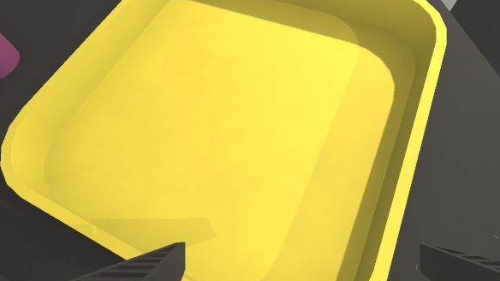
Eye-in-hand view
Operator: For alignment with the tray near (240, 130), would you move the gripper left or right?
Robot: left
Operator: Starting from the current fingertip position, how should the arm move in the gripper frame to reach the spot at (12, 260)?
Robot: 21.3 cm left, 4.0 cm down, 10.0 cm forward
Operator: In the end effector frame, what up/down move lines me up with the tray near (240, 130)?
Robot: 6.6 cm up
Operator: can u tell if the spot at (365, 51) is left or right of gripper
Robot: right
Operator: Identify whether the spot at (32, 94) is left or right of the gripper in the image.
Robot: left
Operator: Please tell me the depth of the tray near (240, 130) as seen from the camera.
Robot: 27.9 cm
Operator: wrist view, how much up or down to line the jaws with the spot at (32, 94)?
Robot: 10.7 cm up
